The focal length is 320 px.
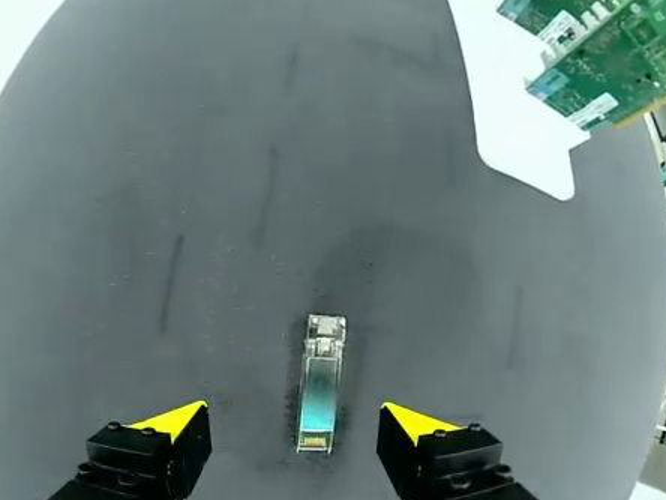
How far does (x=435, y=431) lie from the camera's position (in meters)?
0.08

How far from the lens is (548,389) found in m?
0.14

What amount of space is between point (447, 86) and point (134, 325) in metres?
0.21

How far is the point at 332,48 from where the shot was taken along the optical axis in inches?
6.02

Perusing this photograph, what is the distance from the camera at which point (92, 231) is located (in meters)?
0.11

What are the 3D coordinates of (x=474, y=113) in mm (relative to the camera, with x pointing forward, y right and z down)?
(159, 83, -81)

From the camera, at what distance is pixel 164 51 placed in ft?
0.44

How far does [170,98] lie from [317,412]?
0.527 ft

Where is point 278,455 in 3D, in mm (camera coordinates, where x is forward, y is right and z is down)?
(111, -22, 86)

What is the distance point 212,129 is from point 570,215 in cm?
21.8

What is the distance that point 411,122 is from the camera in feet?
0.50

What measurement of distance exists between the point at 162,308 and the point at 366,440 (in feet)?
0.34

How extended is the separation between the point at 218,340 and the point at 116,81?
152 millimetres

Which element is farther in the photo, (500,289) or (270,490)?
(500,289)

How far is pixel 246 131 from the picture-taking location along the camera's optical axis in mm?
134

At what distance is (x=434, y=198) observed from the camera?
145mm

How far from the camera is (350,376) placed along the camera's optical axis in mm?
123

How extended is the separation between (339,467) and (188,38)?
0.24 metres

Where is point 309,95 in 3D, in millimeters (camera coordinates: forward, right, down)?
(144, -10, -77)
